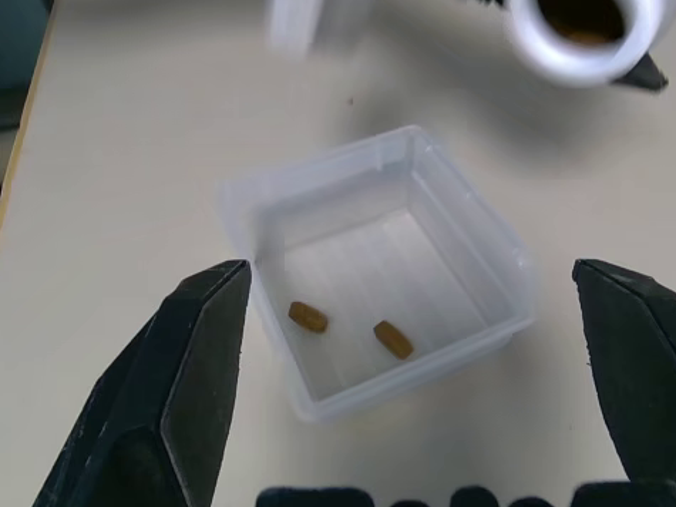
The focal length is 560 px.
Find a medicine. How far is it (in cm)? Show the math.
Position in the image: (390, 336)
Endpoints: (378, 325), (408, 355)
Size in the image = sqrt((408 - 378)^2 + (355 - 325)^2) = 42 px
Actual size: about 1.9 cm
Depth = focal length * actual size / size in the image = 560 * 1.9 / 42 = 25.3 cm
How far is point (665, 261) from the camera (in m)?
0.281
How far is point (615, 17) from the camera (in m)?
0.187
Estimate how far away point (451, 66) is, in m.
0.415
